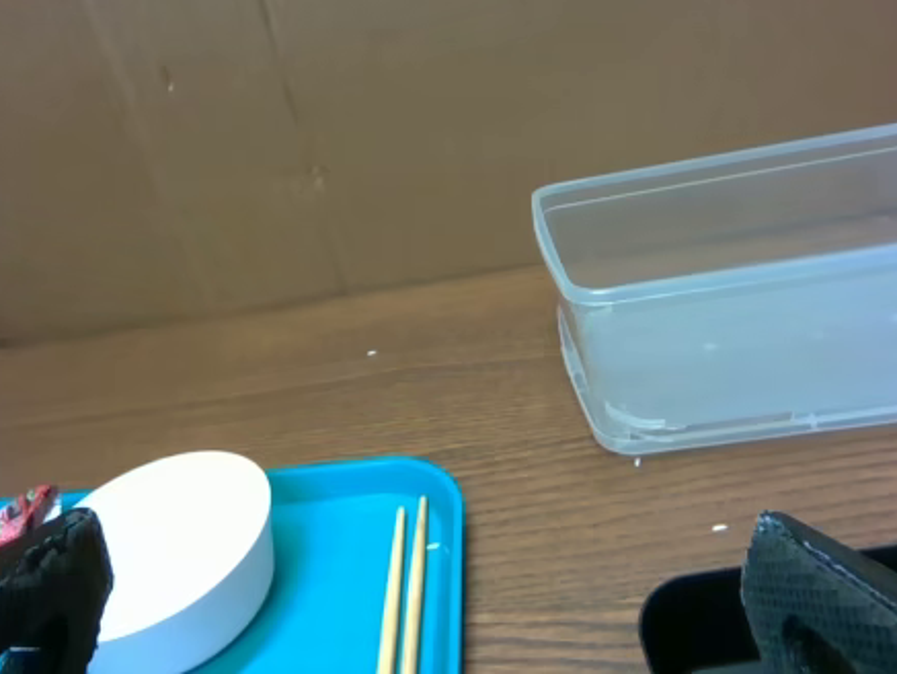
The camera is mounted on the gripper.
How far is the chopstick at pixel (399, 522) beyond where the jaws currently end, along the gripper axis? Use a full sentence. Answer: The remaining forward travel before the fingers are even with the chopstick at pixel (399, 522) is 20.2 cm.
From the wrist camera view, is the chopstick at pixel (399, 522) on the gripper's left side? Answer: yep
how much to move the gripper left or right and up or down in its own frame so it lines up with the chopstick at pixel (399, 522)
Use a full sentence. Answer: To center the chopstick at pixel (399, 522) on the tool axis, the gripper moves 1.4 cm left and 18.4 cm down.
